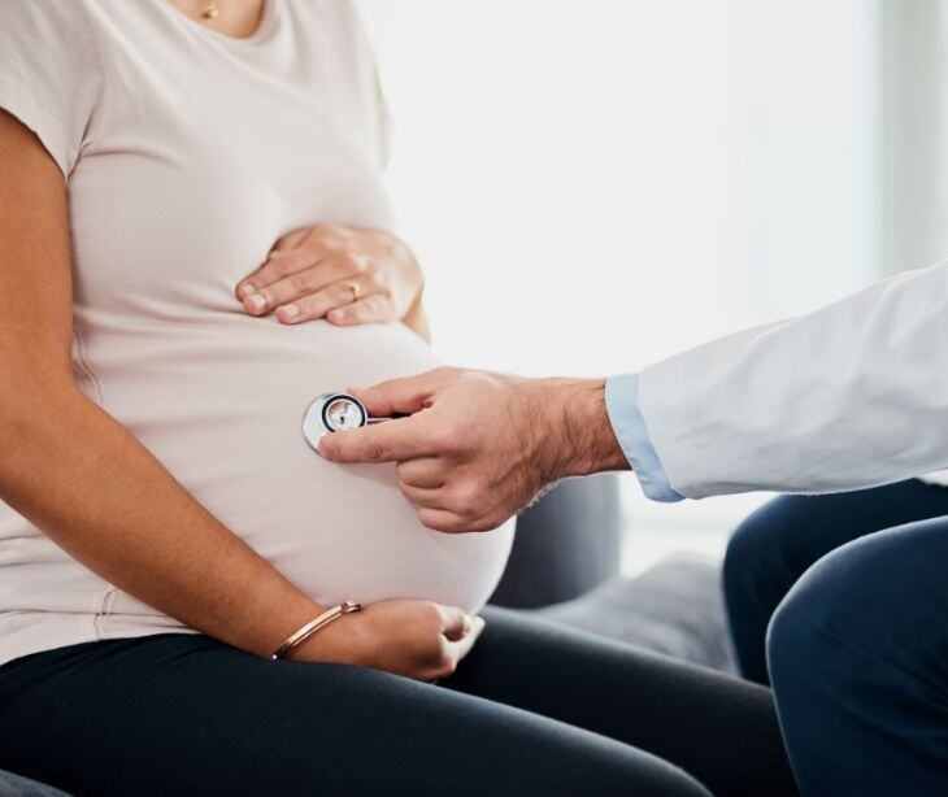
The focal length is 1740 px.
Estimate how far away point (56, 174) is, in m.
1.098
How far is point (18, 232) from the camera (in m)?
1.075
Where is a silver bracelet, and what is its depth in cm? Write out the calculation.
Location: (316, 627)
Endpoints: (270, 657), (357, 601)
Size in the image = √((357 − 270)² + (657 − 601)²) = 103 px
Actual size ≈ 6.7 cm
Depth = focal length × actual size / size in the image = 1740 × 6.7 / 103 = 113.2 cm
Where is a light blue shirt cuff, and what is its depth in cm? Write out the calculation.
Location: (636, 438)
Endpoints: (612, 377), (665, 501)
Size in the image = √((665 − 612)² + (501 − 377)²) = 135 px
Actual size ≈ 9.1 cm
Depth = focal length × actual size / size in the image = 1740 × 9.1 / 135 = 117.3 cm
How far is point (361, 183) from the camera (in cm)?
136.8
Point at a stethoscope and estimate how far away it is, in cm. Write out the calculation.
Location: (335, 417)
Endpoints: (303, 425), (401, 416)
Size in the image = √((401 − 303)² + (425 − 416)²) = 98 px
Actual size ≈ 6.7 cm
Depth = focal length × actual size / size in the image = 1740 × 6.7 / 98 = 119.0 cm
